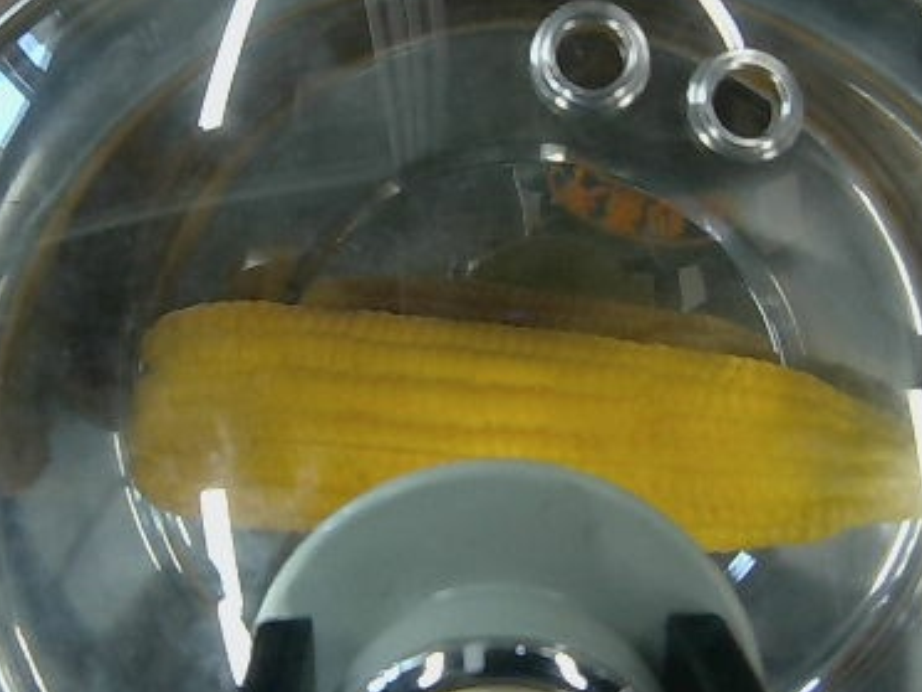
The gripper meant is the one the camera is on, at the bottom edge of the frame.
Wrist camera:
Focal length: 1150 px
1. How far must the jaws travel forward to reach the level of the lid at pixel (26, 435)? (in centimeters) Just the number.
7.0
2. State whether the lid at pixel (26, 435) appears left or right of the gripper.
left
